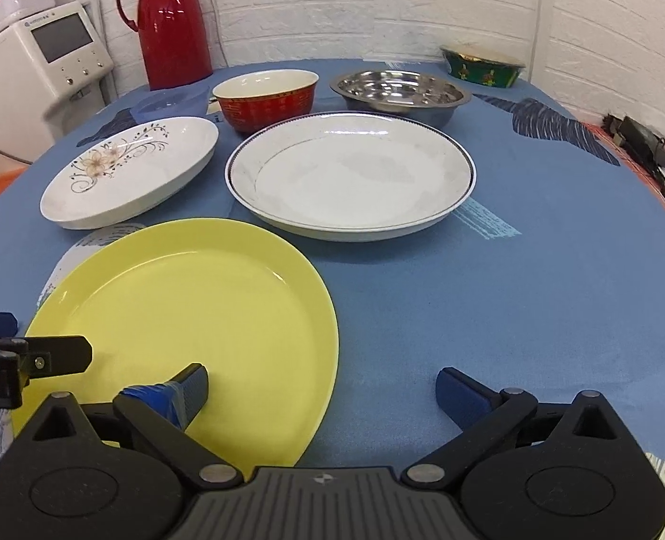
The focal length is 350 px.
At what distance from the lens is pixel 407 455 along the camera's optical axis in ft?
0.420

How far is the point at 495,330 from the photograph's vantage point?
169mm

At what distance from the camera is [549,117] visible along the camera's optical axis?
0.417 m

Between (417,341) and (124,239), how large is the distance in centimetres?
18.5

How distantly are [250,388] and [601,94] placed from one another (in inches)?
36.89

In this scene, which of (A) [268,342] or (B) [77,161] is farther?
(B) [77,161]

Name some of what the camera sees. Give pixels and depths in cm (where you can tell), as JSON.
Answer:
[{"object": "white flower-patterned plate", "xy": [131, 174], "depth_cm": 29.9}, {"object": "pale blue bowl", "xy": [168, 104]}, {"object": "white blue-rimmed plate", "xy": [350, 174], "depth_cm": 27.0}, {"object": "green bowl", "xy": [482, 67], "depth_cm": 48.5}, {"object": "yellow plate", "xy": [193, 307], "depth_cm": 18.3}, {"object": "white appliance", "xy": [31, 79]}]

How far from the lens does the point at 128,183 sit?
289mm

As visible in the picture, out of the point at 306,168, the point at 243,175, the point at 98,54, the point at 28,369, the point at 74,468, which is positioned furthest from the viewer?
the point at 98,54

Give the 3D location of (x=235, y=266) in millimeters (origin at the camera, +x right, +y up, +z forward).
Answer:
(-57, 2, 202)

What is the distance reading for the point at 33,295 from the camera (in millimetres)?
196

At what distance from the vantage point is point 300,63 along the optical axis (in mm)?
607

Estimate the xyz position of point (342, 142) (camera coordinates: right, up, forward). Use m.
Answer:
(0.009, 0.111, 0.295)

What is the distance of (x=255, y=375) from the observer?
153 mm

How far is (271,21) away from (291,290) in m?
0.662

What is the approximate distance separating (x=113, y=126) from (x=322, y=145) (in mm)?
376

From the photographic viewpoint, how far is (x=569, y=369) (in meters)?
0.149

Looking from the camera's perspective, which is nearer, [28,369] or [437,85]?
[28,369]
